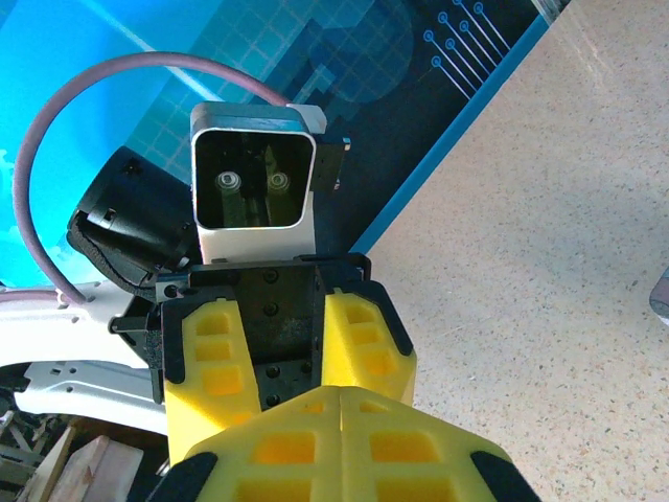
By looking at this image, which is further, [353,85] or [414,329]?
[353,85]

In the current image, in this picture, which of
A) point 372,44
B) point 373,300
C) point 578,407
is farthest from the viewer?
point 372,44

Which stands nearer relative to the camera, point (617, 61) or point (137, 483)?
point (617, 61)

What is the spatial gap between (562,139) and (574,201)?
109 millimetres

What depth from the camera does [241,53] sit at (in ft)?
2.043

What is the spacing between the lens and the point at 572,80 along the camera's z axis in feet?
1.794

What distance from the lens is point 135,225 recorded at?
214 millimetres

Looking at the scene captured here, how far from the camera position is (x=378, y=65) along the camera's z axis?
26.96 inches

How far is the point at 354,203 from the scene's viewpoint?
763 millimetres

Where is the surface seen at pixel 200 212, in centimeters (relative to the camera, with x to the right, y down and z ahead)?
(-5.4, -1.7, 16.1)

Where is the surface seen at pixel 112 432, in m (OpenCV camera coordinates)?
(-0.410, 0.325, 0.743)

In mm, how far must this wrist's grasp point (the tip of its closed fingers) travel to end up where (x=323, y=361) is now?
71

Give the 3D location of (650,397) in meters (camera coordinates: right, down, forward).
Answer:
(0.227, 0.103, 0.292)

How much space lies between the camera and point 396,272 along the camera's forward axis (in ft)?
2.017

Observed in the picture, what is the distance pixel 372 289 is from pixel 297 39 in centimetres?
59.2

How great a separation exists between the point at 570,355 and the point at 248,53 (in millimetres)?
588

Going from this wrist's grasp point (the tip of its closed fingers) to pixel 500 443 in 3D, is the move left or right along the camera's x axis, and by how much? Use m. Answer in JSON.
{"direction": "right", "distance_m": 0.143}

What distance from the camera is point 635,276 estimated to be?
0.346 meters

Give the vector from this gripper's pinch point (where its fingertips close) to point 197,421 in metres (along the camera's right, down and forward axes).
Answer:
(-0.039, 0.011, 0.017)

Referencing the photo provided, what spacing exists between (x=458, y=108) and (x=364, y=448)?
78.4 cm

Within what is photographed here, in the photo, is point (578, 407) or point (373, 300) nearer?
point (373, 300)

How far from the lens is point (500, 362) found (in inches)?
15.74

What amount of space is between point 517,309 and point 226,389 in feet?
1.214

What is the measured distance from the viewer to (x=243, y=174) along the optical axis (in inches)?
6.03

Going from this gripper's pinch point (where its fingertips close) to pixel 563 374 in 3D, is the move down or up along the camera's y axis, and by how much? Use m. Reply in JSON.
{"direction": "down", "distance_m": 0.068}

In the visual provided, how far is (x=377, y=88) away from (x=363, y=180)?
159 mm

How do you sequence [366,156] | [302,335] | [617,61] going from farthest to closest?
[366,156] > [617,61] > [302,335]
